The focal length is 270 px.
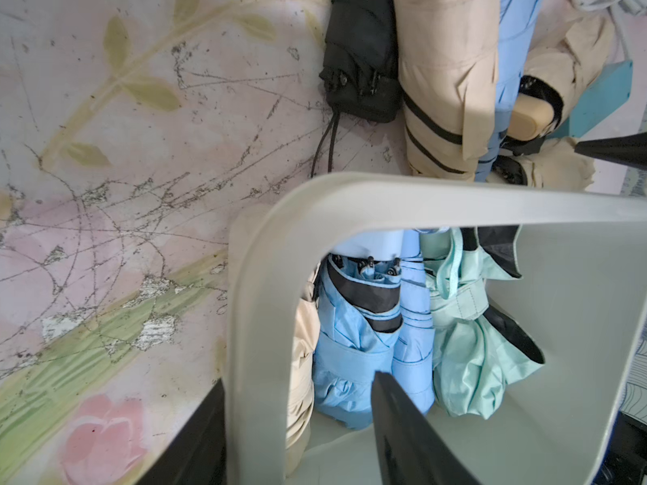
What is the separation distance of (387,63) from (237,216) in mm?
144

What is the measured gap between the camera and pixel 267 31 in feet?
0.58

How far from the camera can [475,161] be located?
0.21 m

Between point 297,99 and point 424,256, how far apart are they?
154 millimetres

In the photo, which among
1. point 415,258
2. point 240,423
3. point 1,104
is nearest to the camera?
point 240,423

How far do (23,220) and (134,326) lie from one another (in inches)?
3.26

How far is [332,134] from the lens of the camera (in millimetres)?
215

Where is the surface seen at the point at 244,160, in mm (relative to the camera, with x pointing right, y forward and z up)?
(-56, 188, 54)

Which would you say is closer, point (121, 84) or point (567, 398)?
point (121, 84)

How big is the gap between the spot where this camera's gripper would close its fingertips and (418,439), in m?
0.04

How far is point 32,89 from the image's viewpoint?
0.419 feet

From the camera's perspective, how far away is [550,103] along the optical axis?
258 mm

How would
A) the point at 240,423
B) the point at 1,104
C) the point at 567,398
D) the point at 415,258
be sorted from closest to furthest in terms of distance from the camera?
the point at 240,423 < the point at 1,104 < the point at 415,258 < the point at 567,398

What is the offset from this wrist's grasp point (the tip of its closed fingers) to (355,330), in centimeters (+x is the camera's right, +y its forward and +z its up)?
(2.8, 9.5, -0.8)

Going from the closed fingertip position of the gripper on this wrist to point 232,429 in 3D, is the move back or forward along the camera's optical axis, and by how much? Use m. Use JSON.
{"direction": "back", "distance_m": 0.030}

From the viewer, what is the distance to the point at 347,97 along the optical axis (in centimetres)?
19.0

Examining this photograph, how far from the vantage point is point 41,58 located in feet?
0.42

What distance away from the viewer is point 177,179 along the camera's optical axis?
170 millimetres

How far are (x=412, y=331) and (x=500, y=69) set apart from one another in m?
0.19

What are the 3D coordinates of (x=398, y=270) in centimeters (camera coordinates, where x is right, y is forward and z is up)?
(4.9, 18.4, -1.7)

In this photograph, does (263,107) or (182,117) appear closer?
(182,117)

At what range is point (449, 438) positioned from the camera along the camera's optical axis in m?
0.25

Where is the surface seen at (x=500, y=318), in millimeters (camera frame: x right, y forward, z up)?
(163, 265, -65)

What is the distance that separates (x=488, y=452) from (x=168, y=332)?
0.28 meters

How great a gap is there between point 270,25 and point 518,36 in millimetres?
165

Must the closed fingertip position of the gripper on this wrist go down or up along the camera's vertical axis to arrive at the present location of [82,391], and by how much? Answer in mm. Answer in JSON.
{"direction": "down", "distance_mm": 42}

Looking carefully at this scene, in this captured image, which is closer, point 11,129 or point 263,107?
point 11,129
